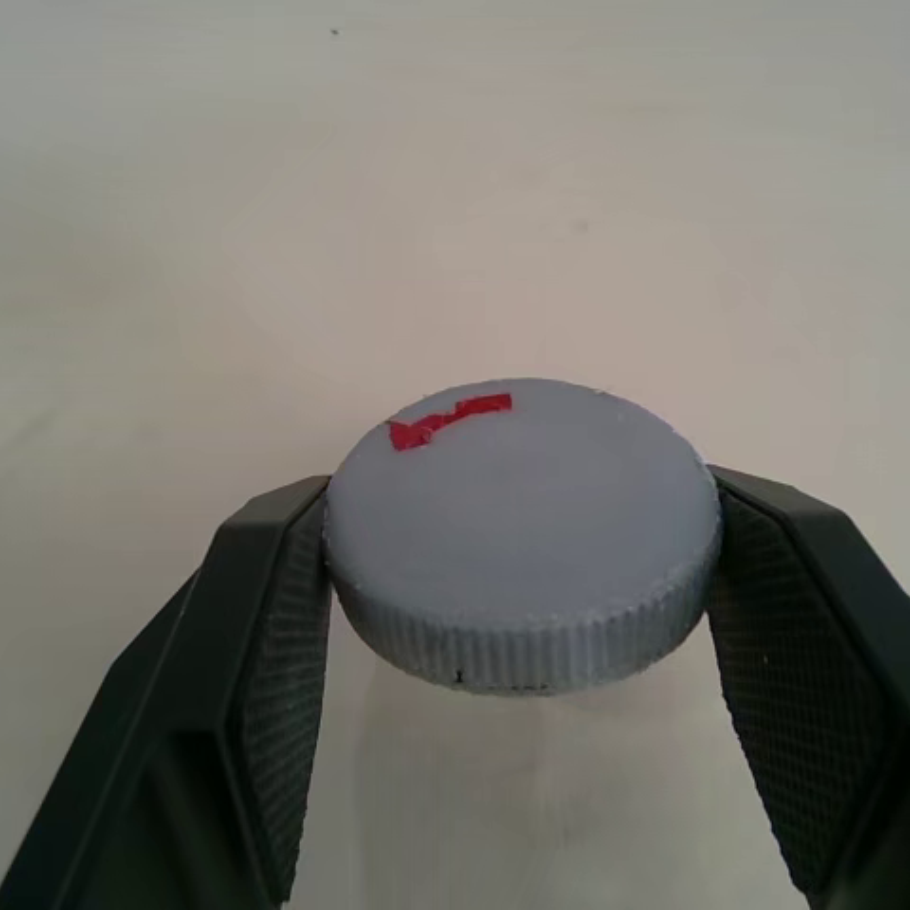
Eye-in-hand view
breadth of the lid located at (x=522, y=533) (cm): 4.4
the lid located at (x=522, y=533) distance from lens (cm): 8.0
